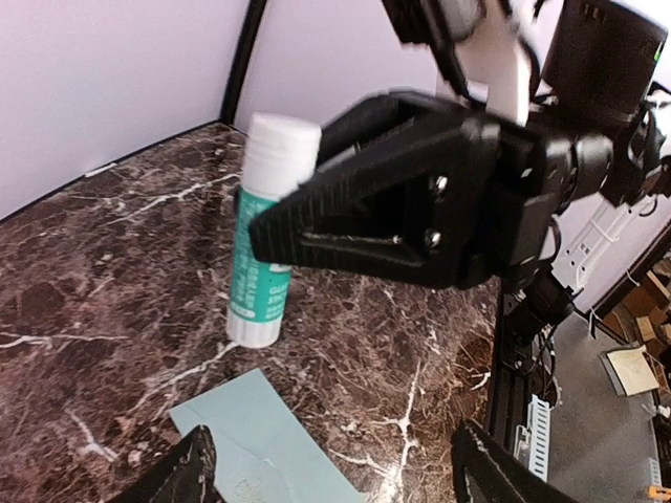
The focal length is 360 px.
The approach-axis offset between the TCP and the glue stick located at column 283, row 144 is 4.7 centimeters.
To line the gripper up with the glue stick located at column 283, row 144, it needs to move 1.6 centimeters left.
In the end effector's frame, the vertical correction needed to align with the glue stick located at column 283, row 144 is 7.4 centimeters up.
